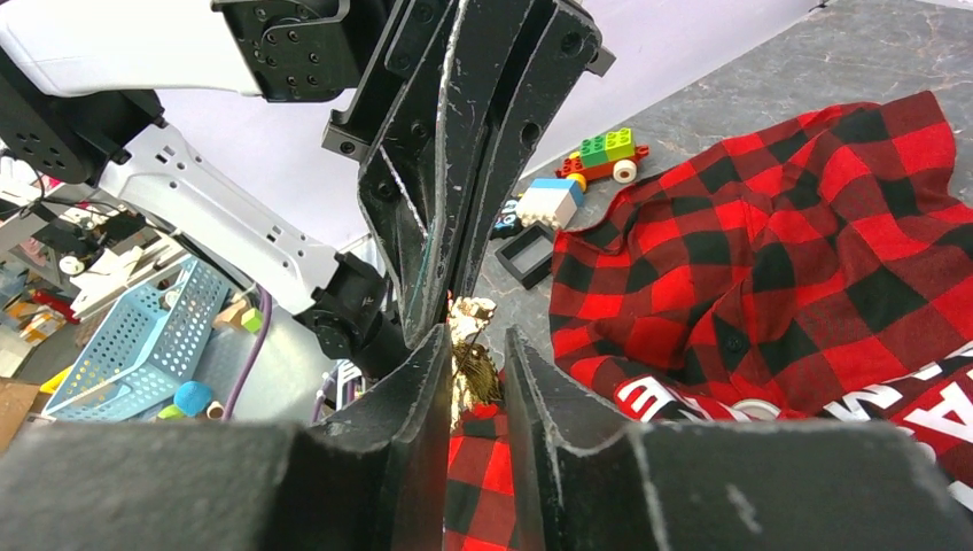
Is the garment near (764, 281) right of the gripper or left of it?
right

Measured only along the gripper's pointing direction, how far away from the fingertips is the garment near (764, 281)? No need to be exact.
approx. 17 cm

